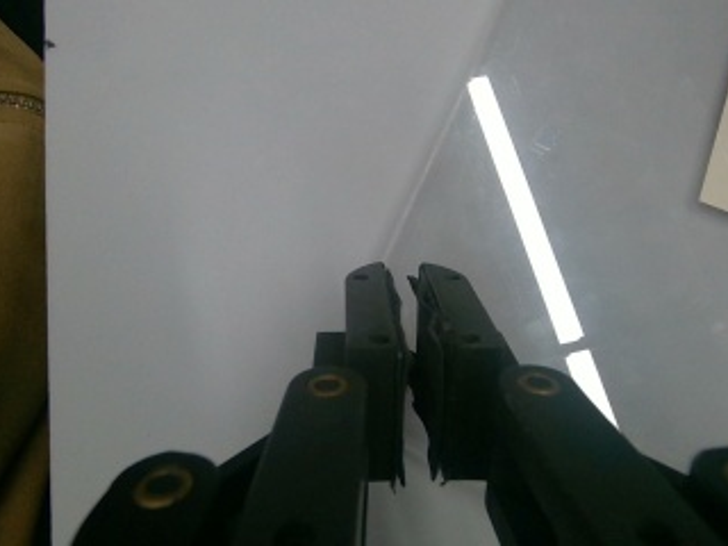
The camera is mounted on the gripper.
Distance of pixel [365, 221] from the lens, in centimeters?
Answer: Roughly 13.3 cm
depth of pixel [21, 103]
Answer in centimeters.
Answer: Roughly 17.9 cm
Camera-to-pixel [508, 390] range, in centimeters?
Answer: Roughly 6.8 cm
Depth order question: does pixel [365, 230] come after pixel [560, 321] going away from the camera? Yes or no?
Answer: Yes
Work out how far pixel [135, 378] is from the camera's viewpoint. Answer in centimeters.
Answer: Roughly 11.8 cm
